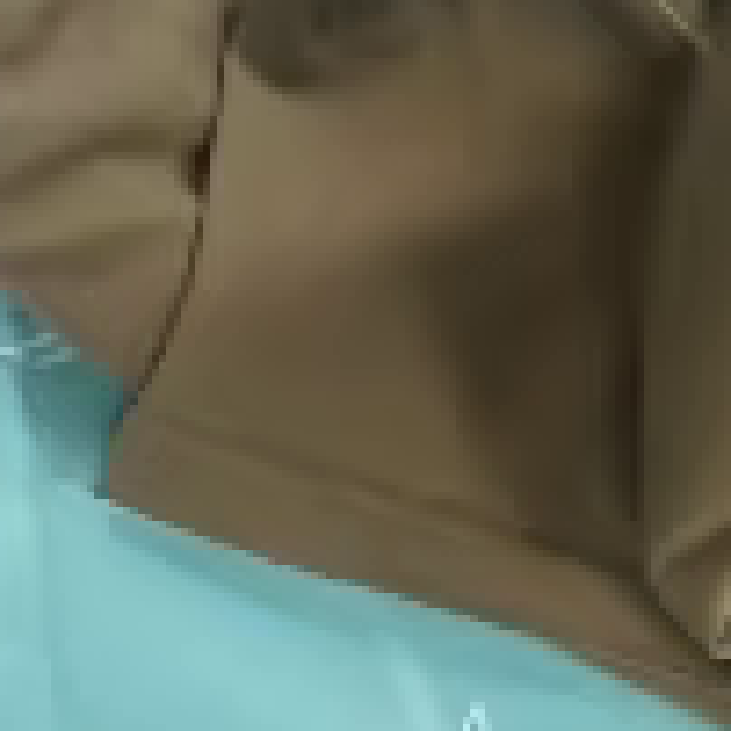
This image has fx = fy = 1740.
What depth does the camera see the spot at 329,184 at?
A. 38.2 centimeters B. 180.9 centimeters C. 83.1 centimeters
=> A
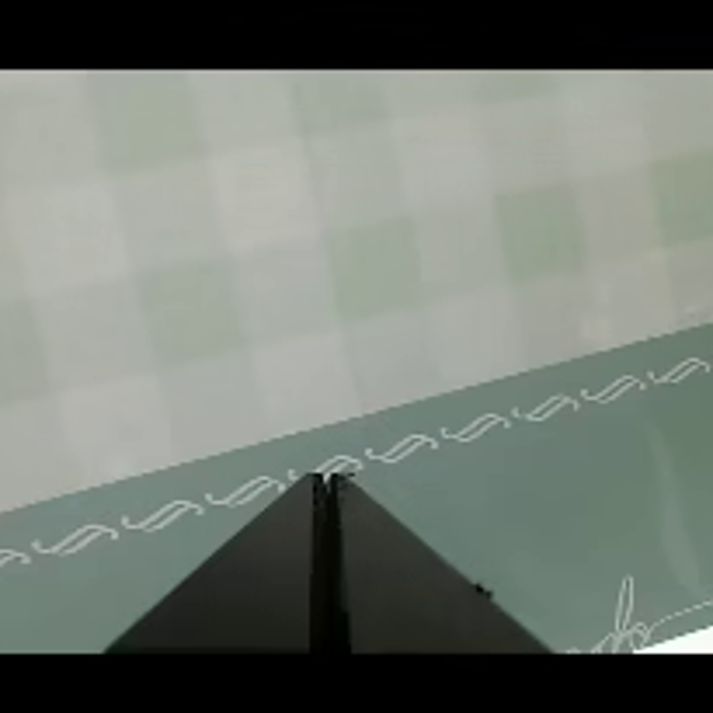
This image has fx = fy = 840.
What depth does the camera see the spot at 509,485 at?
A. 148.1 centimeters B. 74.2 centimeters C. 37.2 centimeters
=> C
